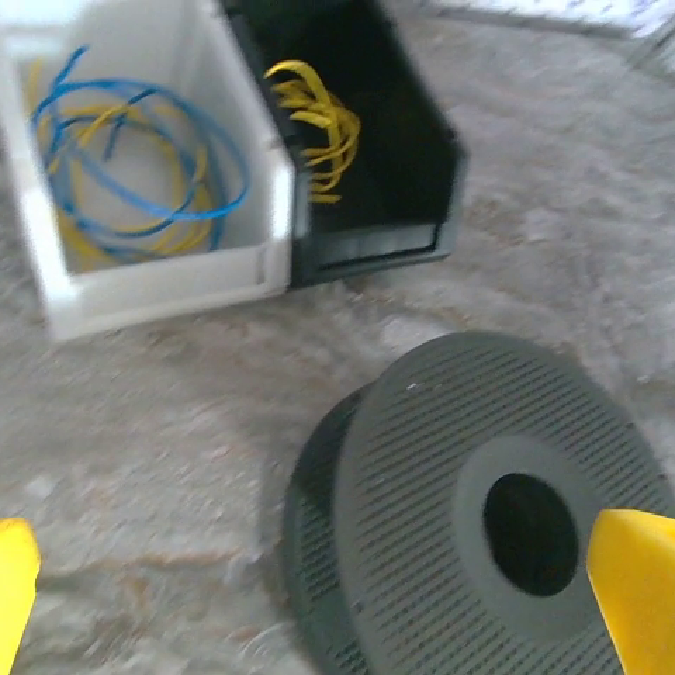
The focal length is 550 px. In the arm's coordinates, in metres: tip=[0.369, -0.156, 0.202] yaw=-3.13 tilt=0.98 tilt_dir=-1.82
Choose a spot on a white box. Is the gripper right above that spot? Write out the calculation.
White box: at (177, 45)
Going straight down, the gripper lands at: (163, 596)
Offset right in the picture ≈ -0.034 m (as if seen from straight overhead; perspective puts the point's pixel right of the landing spot)
Offset up in the picture ≈ 0.292 m
Picture right, in the arm's axes = (cos(yaw), sin(yaw)) = (cos(-3.13), sin(-3.13)) = (-1.000, -0.012)
Picture up, in the arm's axes = (-sin(yaw), cos(yaw)) = (0.012, -1.000)
Move = offset right × picture right + offset up × picture up = -0.034 × (-1.000, -0.012) + 0.292 × (0.012, -1.000) = (0.038, -0.292) m
Target = tip + move = (0.369, -0.156) + (0.038, -0.292) = (0.407, -0.448) m
Length of the move = √(0.038² + (-0.292)²) = 0.294 m
Lined up (within 0.02 m)? 0.294 ≥ 0.02, so no
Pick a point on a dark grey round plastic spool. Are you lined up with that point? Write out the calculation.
Dark grey round plastic spool: at (484, 429)
Going straight down, the gripper lands at: (163, 596)
Offset right in the picture ≈ 0.133 m
Offset up in the picture ≈ 0.071 m
Picture right, in the arm's axes = (cos(yaw), sin(yaw)) = (cos(-3.13), sin(-3.13)) = (-1.000, -0.012)
Picture up, in the arm's axes = (-sin(yaw), cos(yaw)) = (0.012, -1.000)
Move = offset right × picture right + offset up × picture up = 0.133 × (-1.000, -0.012) + 0.071 × (0.012, -1.000) = (-0.132, -0.073) m
Target = tip + move = (0.369, -0.156) + (-0.132, -0.073) = (0.237, -0.229) m
Length of the move = √((-0.132)² + (-0.073)²) = 0.151 m
Lined up (within 0.02 m)? 0.151 ≥ 0.02, so no
